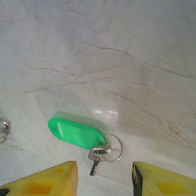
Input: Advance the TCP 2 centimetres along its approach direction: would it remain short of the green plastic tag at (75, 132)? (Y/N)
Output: Y.
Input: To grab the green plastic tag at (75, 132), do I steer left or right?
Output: Left.
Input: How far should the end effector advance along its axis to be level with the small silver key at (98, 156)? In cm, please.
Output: 2.2 centimetres.
